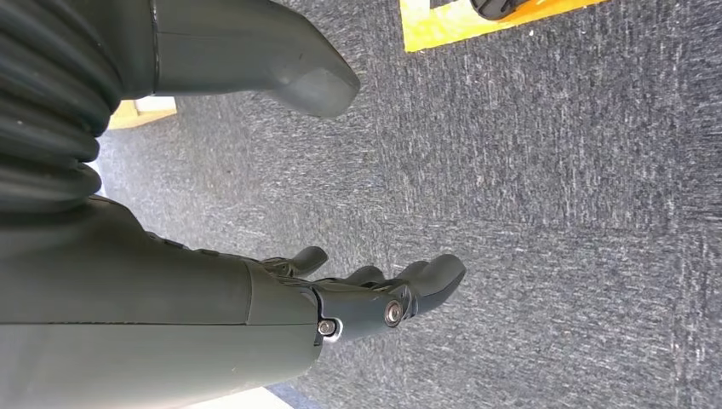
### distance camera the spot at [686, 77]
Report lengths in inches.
15.2

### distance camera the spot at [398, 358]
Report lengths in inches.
31.9

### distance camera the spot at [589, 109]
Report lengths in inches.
17.8

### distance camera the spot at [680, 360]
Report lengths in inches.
18.1

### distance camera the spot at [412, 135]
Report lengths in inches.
25.1

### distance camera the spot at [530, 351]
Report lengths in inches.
23.4

